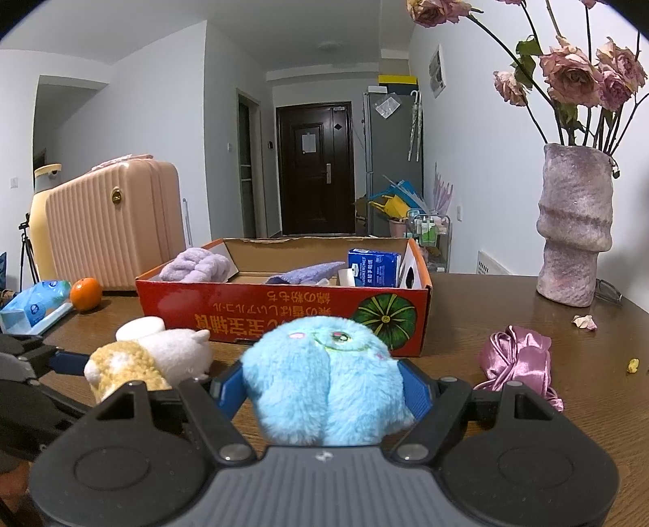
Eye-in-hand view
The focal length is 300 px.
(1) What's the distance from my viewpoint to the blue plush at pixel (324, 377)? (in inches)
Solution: Its depth is about 4.6 in.
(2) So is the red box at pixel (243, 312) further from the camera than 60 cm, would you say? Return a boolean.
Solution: False
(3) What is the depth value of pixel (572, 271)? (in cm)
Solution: It's roughly 33.9 cm from the lens.
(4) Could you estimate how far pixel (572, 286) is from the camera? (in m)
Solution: It's roughly 0.342 m from the lens.
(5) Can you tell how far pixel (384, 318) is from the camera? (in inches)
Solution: 10.4 in from the camera.
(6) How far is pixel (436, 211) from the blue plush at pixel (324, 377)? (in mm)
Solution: Just about 2355 mm.
